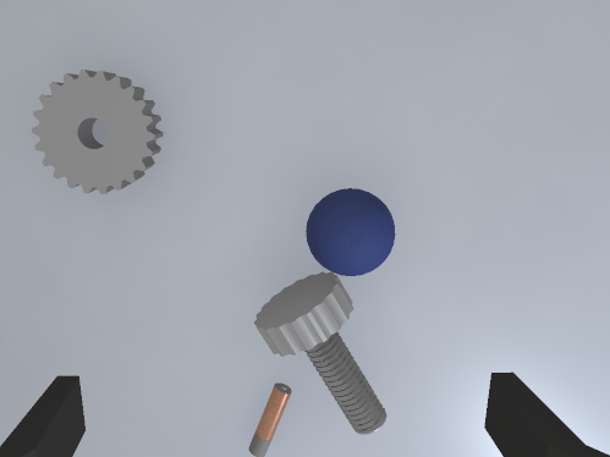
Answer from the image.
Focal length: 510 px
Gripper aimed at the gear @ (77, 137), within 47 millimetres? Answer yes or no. No
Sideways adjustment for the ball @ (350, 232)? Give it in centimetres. Right by 3.4 centimetres
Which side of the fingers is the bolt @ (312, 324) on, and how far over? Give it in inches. Right by 0.7 inches
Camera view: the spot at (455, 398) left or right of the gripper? Right
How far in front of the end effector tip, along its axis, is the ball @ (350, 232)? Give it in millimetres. 101 millimetres
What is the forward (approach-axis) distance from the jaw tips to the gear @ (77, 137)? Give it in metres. 0.125 metres
